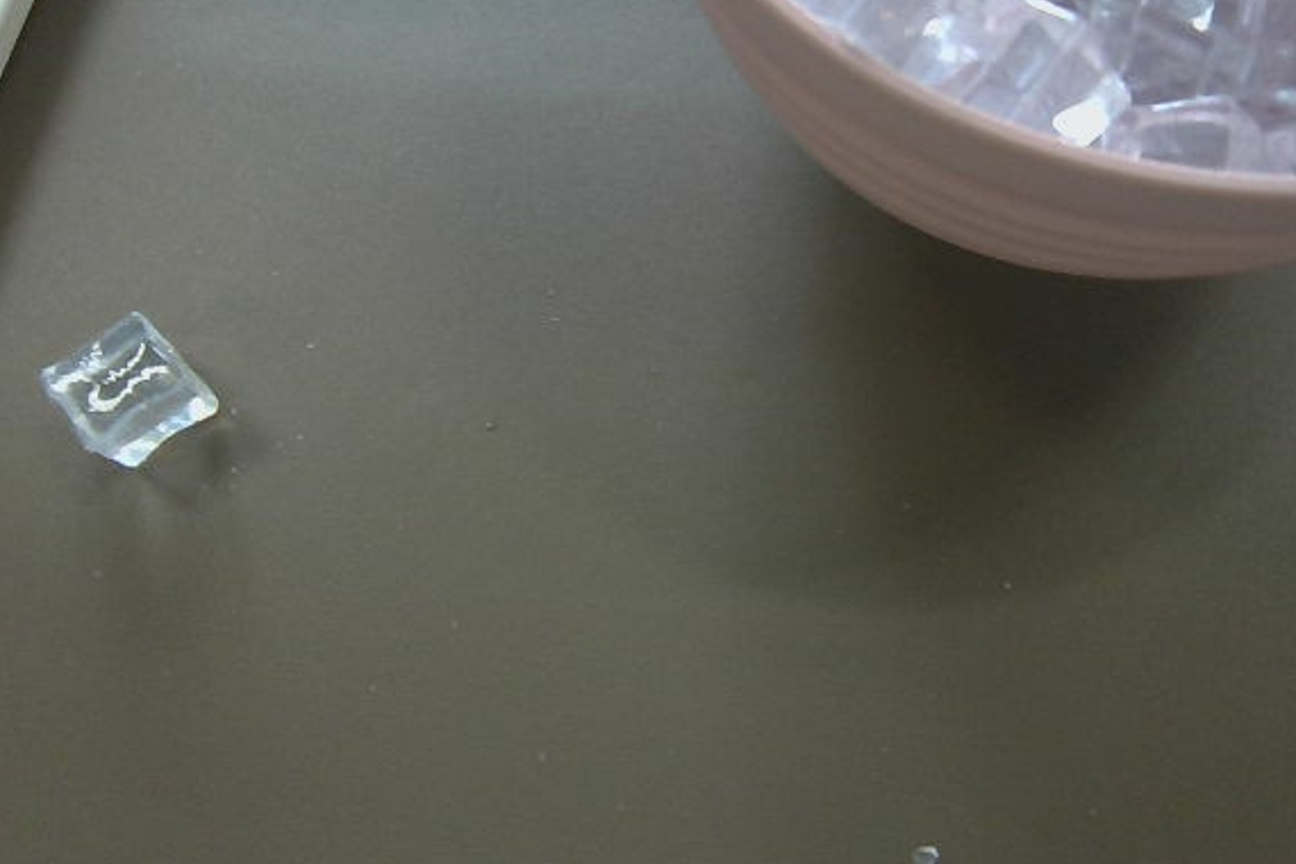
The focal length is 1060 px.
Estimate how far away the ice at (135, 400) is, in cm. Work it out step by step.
Actual size: about 2.5 cm
Edge pixels: (95, 342), (163, 442)
Size in the image = sqrt((163 - 95)^2 + (442 - 342)^2) = 121 px
Distance = focal length * actual size / size in the image = 1060 * 2.5 / 121 = 21.9 cm
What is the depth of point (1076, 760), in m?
0.210
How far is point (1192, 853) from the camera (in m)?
0.204
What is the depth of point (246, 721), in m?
0.213
